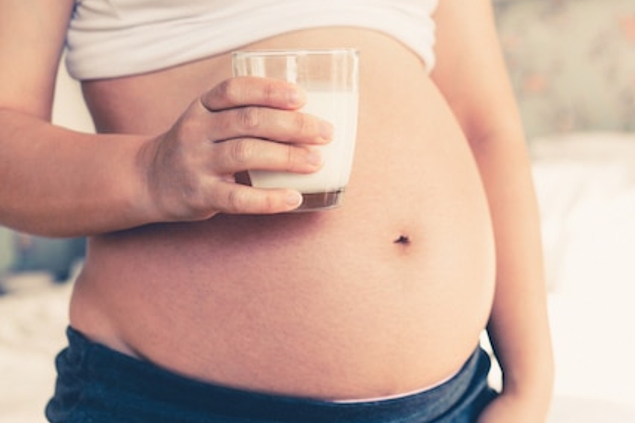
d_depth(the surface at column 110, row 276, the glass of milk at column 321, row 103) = 0.136 meters.
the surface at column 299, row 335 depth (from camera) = 0.932 meters.
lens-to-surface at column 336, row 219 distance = 0.946 meters.
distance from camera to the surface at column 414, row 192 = 0.996 meters.
